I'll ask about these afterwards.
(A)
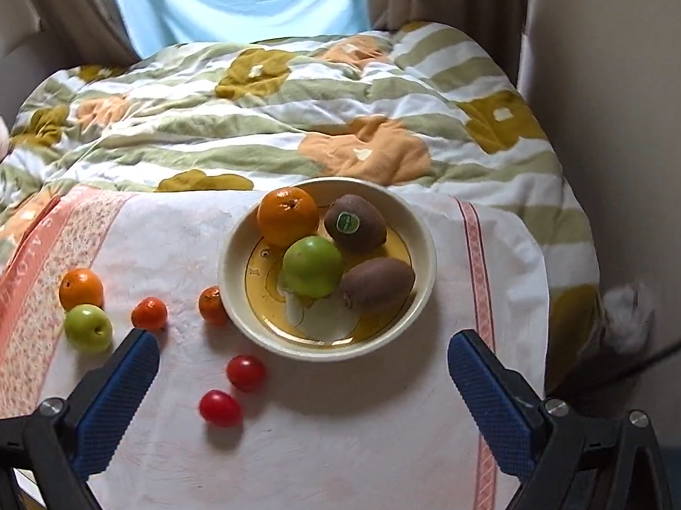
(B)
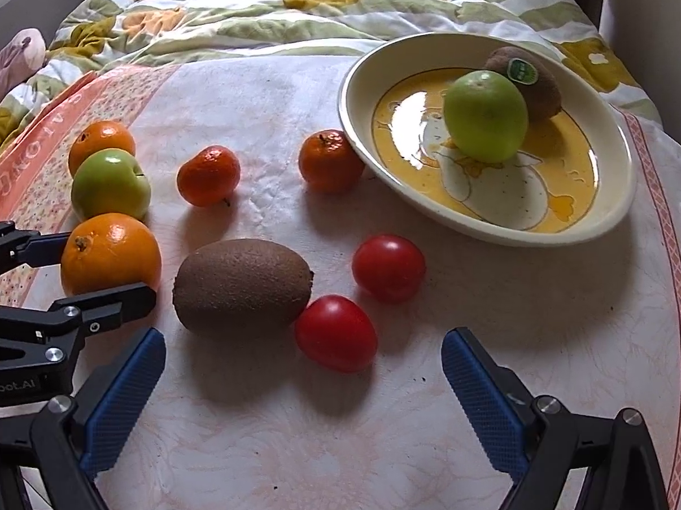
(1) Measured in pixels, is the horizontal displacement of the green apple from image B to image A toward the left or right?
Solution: left
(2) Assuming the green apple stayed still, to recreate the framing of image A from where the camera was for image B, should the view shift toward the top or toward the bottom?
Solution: toward the top
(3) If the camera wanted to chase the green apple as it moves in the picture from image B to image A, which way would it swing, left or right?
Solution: left
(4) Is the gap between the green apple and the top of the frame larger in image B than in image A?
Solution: no
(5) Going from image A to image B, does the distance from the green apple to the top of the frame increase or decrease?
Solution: decrease
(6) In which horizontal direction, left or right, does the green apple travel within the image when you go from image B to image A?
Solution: left
